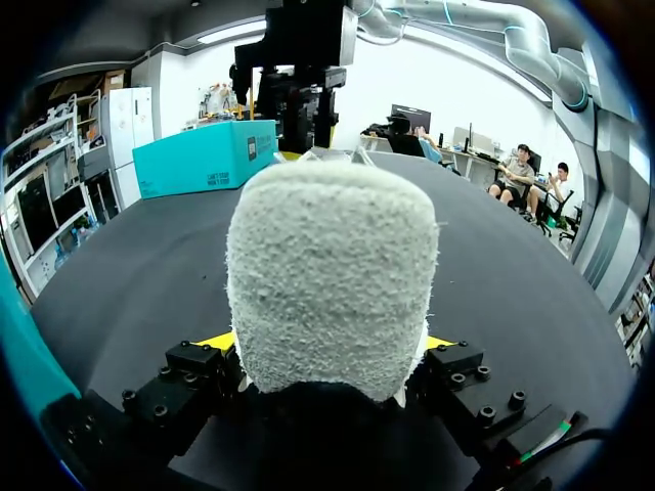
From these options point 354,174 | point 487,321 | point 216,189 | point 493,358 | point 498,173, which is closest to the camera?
point 354,174

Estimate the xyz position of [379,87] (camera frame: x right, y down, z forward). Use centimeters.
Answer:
(74.8, -227.8, 231.4)

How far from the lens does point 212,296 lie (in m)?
0.16

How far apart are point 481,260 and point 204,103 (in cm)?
382.7

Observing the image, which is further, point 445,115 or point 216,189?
point 445,115

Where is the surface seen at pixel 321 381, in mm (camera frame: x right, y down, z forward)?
(-1, 38, 55)

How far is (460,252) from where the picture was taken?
0.737 ft

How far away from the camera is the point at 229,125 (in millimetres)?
325

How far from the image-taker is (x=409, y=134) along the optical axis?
1.64m

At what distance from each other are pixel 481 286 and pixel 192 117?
3.93 metres

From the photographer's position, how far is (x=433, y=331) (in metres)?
0.14

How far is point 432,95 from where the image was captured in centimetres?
229.8

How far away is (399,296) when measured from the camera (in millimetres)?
51

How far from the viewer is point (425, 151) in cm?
170.7

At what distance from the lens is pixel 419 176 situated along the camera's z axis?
1.764 ft

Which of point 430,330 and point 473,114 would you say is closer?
point 430,330

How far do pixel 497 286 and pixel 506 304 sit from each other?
26mm

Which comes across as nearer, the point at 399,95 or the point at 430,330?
the point at 430,330

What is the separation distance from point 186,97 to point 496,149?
523.2 cm

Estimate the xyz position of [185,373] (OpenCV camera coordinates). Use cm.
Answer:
(-4.8, 4.3, 5.4)

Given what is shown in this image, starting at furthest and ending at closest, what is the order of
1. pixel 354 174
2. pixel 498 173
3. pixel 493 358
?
pixel 498 173 > pixel 493 358 > pixel 354 174

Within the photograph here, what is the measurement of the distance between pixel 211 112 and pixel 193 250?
139.41 inches

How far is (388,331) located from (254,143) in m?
0.53
